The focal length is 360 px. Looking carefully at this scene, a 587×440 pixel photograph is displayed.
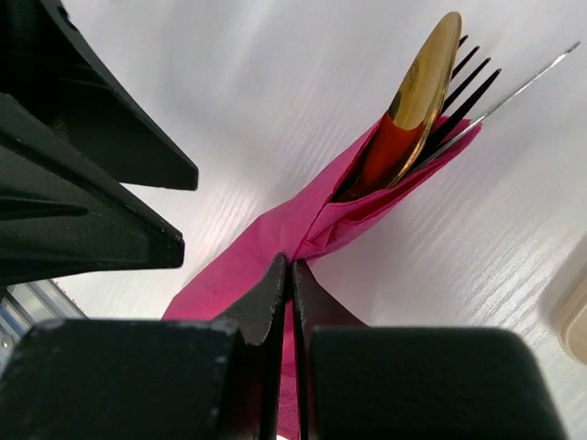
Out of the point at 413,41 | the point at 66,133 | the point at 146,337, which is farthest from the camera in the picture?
the point at 413,41

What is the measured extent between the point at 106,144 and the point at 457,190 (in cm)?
16.2

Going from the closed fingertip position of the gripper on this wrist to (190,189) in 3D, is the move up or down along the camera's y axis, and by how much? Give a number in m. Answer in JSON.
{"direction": "up", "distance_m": 0.032}

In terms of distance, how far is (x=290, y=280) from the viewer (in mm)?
120

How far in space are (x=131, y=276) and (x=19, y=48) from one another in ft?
0.55

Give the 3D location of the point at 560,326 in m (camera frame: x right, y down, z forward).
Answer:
(0.116, 0.047, 0.155)

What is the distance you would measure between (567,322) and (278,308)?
0.437ft

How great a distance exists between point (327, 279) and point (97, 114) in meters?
0.14

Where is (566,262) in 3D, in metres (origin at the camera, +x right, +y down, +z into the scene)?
(0.123, 0.019, 0.160)

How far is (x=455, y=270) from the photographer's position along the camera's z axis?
178mm

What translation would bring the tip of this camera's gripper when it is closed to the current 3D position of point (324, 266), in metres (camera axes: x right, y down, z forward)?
(0.019, 0.008, 0.054)

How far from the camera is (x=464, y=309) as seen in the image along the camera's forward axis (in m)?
0.18

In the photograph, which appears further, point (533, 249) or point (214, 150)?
point (214, 150)

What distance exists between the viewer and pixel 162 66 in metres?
0.23

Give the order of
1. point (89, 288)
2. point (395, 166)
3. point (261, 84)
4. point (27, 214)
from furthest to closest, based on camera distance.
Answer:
point (89, 288)
point (261, 84)
point (395, 166)
point (27, 214)

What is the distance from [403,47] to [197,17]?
0.13 metres

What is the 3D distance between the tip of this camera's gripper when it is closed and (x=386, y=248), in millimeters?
65

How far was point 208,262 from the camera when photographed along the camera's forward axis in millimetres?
233

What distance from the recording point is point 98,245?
4.50 inches

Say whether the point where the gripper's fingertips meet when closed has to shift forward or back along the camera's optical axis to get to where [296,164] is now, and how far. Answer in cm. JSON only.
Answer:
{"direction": "forward", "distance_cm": 5.6}

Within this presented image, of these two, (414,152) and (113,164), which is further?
(113,164)

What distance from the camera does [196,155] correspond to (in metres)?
0.23

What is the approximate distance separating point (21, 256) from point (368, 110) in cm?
16.1

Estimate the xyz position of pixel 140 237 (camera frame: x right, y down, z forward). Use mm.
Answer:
(-50, 6, 116)

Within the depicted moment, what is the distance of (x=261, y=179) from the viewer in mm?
214

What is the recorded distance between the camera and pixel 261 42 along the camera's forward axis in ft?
0.68

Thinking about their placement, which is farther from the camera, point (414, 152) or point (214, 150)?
point (214, 150)
